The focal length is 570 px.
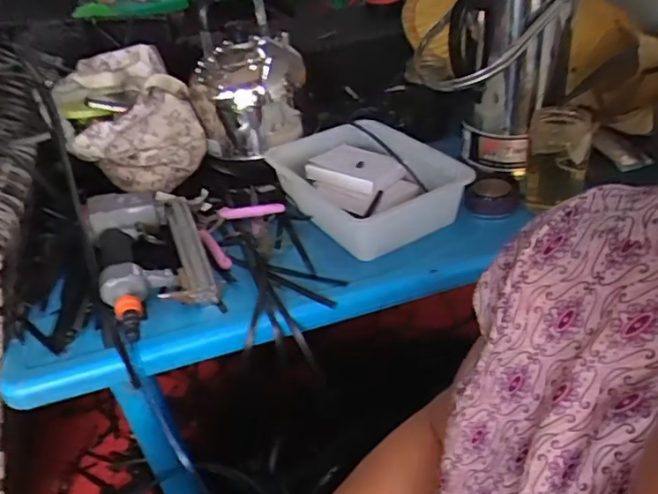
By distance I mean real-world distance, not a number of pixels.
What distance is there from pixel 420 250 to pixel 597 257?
1.740 feet

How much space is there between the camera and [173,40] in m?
1.257

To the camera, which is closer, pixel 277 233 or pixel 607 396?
pixel 607 396

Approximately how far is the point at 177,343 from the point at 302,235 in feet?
0.798

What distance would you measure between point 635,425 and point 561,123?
629mm

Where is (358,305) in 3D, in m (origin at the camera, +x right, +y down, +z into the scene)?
(0.037, 0.072, 0.709)

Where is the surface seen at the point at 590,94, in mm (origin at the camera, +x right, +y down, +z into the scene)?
(364, -212, 800)

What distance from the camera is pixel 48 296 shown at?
753 millimetres

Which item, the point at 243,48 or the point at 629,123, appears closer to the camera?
the point at 629,123

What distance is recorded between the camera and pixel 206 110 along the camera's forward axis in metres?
0.930

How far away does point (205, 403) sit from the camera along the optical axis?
125.4cm

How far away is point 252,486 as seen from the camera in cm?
90.1

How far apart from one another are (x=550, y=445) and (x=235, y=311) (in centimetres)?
49.8

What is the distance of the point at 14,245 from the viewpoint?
2.075ft

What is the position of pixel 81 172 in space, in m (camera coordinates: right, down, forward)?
(-0.397, -0.120, 0.922)

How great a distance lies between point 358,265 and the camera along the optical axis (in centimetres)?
76.1

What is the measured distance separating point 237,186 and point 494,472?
704 millimetres

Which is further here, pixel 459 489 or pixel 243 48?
pixel 243 48

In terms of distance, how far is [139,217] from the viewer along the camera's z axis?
81.5 cm

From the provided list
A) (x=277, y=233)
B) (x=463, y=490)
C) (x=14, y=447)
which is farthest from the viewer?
(x=14, y=447)

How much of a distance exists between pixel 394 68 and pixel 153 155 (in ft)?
1.798

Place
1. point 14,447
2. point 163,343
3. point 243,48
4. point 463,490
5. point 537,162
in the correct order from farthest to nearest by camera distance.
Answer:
point 14,447 → point 243,48 → point 537,162 → point 163,343 → point 463,490

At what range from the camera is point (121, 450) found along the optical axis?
113.6 cm
